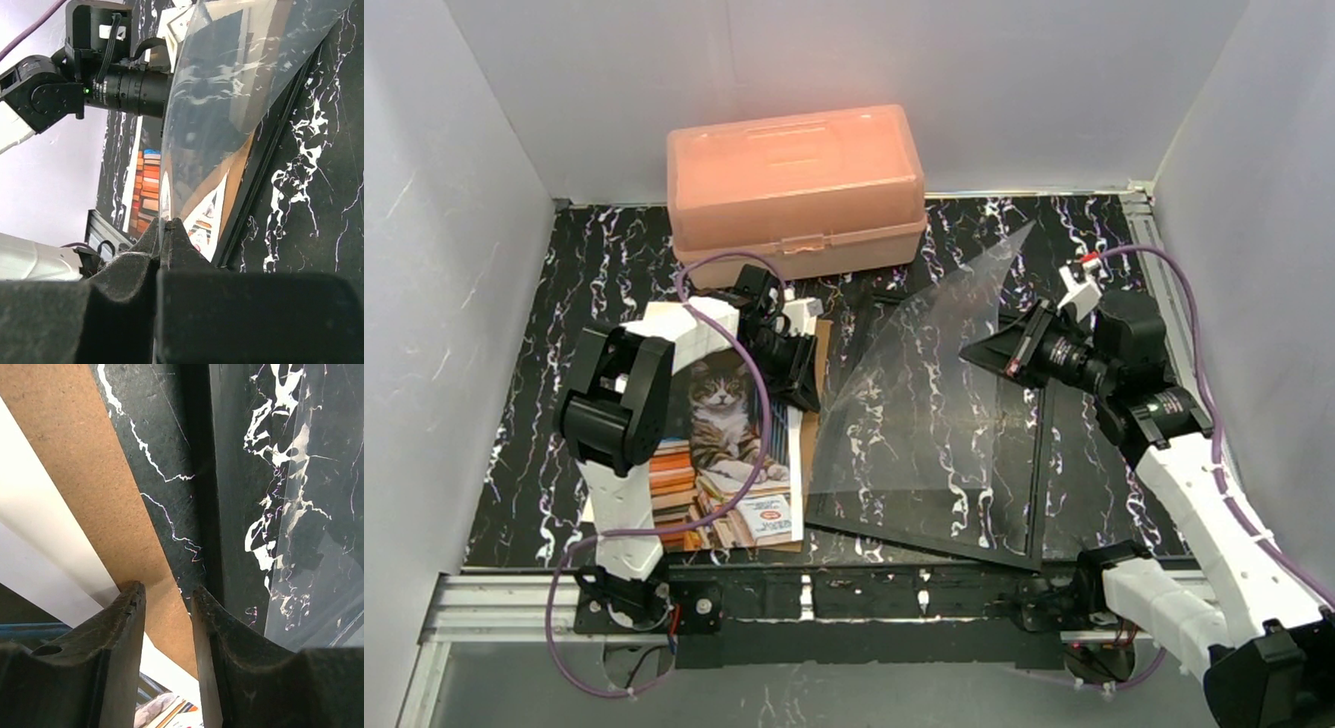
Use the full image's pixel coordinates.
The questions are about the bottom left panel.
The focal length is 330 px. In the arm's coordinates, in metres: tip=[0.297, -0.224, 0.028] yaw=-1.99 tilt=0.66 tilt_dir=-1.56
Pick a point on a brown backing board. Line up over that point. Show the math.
Brown backing board: at (69, 463)
Spot straight below the gripper: (155, 576)
Offset right in the image ≈ -0.030 m
Offset up in the image ≈ 0.063 m
Image right, in the arm's axes = (cos(yaw), sin(yaw)) = (cos(-1.99), sin(-1.99)) = (-0.407, -0.913)
Image up, in the arm's axes = (-sin(yaw), cos(yaw)) = (0.913, -0.407)
Move = offset right * image right + offset up * image up = -0.030 * (-0.407, -0.913) + 0.063 * (0.913, -0.407) = (0.070, 0.002) m
Goal = tip + move = (0.297, -0.224) + (0.070, 0.002) = (0.367, -0.222) m
Length of the move = sqrt(0.070^2 + 0.002^2) = 0.070 m
Lined up before moving (within 0.02 m)? 0.070 >= 0.02, so no
